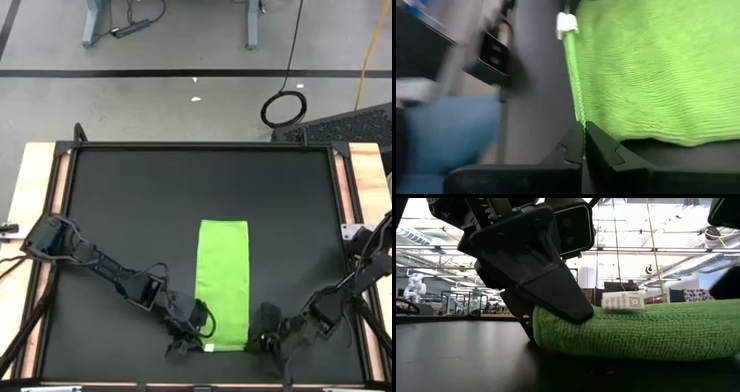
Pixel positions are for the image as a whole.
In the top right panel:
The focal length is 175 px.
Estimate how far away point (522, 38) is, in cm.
22.7
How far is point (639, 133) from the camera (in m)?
0.108
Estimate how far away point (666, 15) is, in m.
0.137
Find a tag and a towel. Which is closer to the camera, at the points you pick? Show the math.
Tag: pixel (567, 22), depth ≈ 15.5 cm
Towel: pixel (654, 70), depth ≈ 12.6 cm
Depths: 12.6 < 15.5
Closer to the camera: towel
